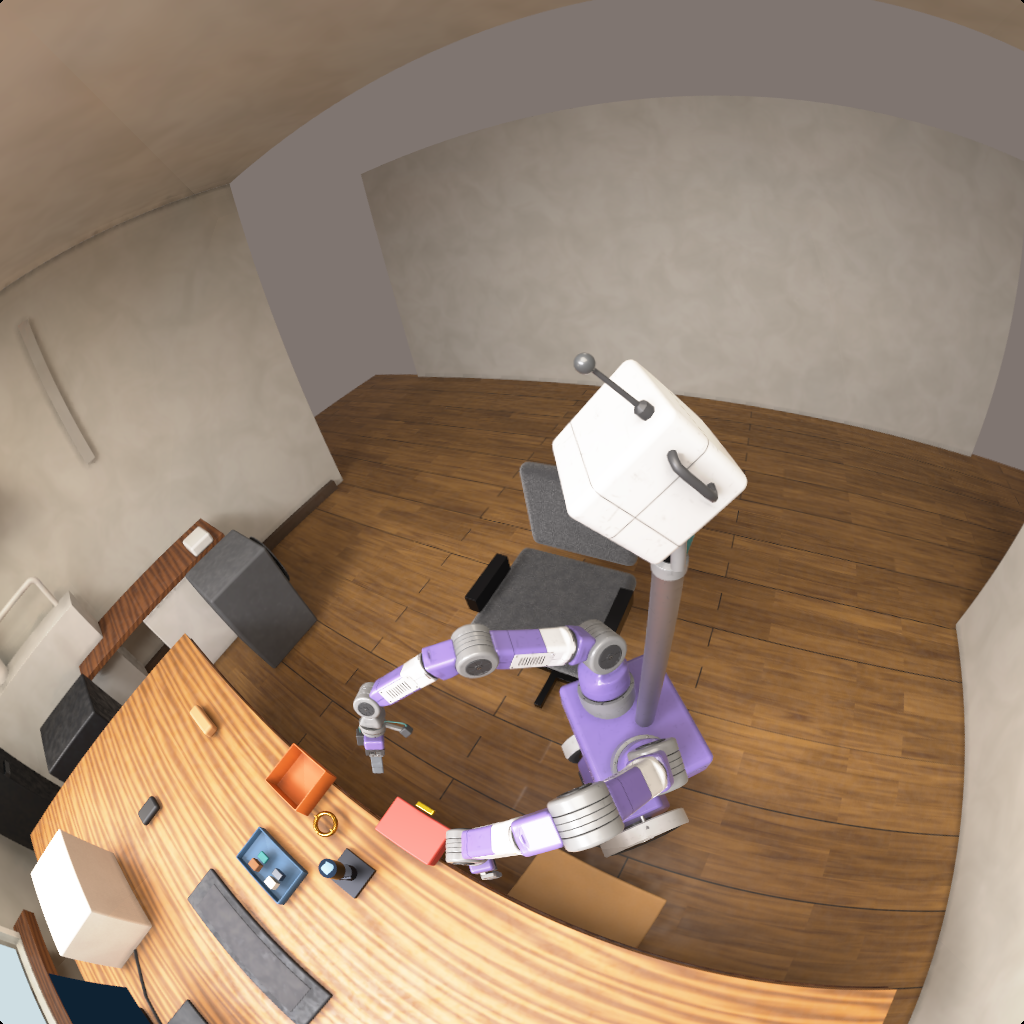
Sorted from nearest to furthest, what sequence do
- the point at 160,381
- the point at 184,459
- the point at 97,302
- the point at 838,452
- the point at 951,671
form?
the point at 951,671, the point at 97,302, the point at 160,381, the point at 184,459, the point at 838,452

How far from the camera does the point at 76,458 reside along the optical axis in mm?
1850

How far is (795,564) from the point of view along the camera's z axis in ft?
7.731

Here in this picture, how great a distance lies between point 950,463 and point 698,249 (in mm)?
3203

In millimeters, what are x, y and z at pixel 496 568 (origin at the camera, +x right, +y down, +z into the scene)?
(-69, 253, 1938)

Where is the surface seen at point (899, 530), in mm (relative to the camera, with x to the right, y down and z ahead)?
(2849, 136, 2302)

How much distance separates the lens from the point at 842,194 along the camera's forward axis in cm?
211.3

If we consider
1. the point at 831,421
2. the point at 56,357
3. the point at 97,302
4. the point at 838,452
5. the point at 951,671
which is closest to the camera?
the point at 951,671

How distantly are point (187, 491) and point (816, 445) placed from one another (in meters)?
5.261

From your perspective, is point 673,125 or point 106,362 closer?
point 106,362

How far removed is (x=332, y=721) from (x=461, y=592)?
45.08 inches

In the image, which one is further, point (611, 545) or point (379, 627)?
point (379, 627)

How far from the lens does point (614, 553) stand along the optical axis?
1918 millimetres

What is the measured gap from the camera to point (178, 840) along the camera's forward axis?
944 millimetres

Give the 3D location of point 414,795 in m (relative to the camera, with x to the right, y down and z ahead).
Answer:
(-0.472, 1.373, 1.762)

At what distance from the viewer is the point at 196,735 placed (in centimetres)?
131.3

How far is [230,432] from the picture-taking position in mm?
2937

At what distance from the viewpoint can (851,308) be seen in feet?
8.841

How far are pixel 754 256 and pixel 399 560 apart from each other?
3.901 meters

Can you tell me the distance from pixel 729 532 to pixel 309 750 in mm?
2942

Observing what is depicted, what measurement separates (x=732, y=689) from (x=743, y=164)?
12.749 feet

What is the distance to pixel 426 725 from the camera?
2059 mm

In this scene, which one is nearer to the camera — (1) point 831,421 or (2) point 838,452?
(2) point 838,452
